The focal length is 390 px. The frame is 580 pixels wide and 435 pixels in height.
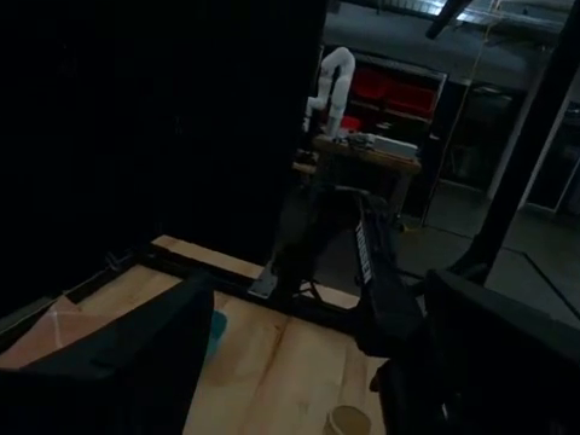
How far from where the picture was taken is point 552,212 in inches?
257.09

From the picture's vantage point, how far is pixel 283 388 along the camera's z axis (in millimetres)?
671

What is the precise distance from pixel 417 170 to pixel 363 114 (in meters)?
1.623

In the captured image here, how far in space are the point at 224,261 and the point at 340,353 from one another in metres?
0.398

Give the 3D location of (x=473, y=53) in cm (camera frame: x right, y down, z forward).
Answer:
(252.8, -225.8, 536.4)

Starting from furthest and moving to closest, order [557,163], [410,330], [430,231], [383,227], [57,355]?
[557,163] > [430,231] > [383,227] > [410,330] > [57,355]

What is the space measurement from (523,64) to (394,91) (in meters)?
2.475

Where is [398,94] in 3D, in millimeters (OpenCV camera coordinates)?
(1143, -1293, 4123)

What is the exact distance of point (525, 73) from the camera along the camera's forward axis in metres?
5.296

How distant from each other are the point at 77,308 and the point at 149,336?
0.740 m

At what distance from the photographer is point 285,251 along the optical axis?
888 millimetres

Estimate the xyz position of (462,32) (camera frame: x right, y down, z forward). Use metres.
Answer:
(2.375, -2.555, 5.358)

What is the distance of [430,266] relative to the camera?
3.532m

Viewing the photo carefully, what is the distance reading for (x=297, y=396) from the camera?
661 millimetres

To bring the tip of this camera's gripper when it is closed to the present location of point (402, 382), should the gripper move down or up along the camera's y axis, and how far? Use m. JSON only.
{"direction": "down", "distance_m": 0.131}

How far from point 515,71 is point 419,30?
1.422 meters

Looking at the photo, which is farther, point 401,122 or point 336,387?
point 401,122

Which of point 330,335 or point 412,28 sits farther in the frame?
point 412,28

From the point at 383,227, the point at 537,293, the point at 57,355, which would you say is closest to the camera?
the point at 57,355

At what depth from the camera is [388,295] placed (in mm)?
442

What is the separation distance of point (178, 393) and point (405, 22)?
635.9 centimetres

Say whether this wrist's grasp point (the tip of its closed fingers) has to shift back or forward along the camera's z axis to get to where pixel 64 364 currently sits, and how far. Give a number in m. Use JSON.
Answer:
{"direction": "back", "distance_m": 0.051}

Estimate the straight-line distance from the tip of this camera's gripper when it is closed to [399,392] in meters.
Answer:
0.297

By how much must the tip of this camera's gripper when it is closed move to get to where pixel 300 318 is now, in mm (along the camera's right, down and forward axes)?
(13, 207, 771)

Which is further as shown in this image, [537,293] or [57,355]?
[537,293]

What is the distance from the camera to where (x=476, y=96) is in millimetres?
5540

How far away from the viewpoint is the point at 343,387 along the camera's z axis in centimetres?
70.7
